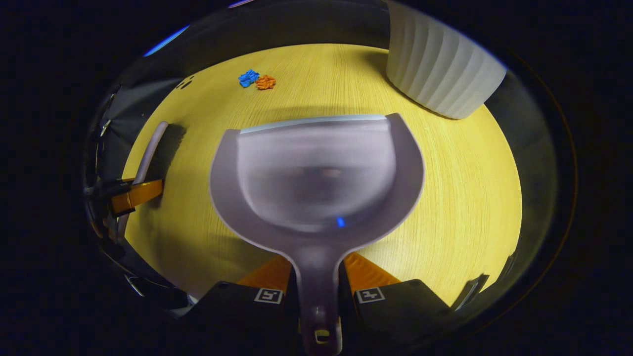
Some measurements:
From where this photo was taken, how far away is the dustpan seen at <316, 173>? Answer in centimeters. 17.3 cm
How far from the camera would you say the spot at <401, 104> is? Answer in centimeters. 19.4 cm
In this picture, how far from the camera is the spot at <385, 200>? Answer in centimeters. 15.6 cm
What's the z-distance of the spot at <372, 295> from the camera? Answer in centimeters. 6.0 cm
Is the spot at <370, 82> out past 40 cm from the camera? No
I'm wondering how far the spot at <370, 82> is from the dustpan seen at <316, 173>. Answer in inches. 8.5 in
